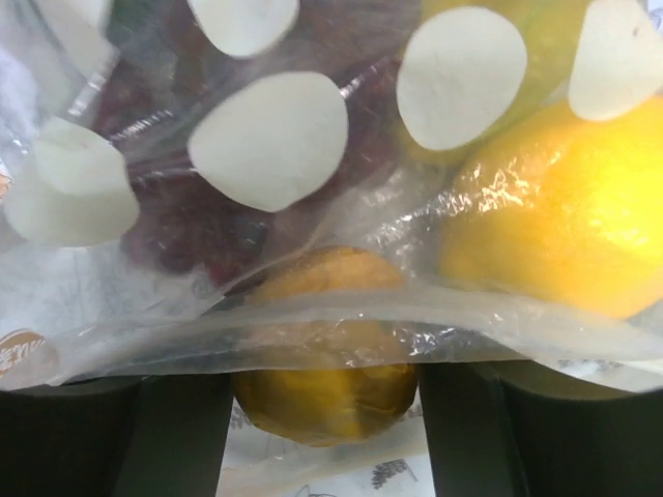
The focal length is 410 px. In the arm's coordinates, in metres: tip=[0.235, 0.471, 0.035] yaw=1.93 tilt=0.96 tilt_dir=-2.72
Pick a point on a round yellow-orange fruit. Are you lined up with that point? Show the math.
Round yellow-orange fruit: at (321, 408)
Spot straight below the gripper: (331, 303)
Gap right in the picture ≈ 0.002 m
Gap up in the picture ≈ -0.025 m
Picture right, in the arm's axes = (cos(yaw), sin(yaw)) = (cos(1.93), sin(1.93)) = (-0.352, 0.936)
Picture up, in the arm's axes = (-sin(yaw), cos(yaw)) = (-0.936, -0.352)
Move = gap right · picture right + gap up · picture up = 0.002 · (-0.352, 0.936) + (-0.025) · (-0.936, -0.352) = (0.023, 0.011) m
New position = tip + move = (0.235, 0.471) + (0.023, 0.011) = (0.258, 0.482) m
Length of the move = √(0.023² + 0.011²) = 0.025 m
Lined up (within 0.02 m)? 0.025 ≥ 0.02, so no
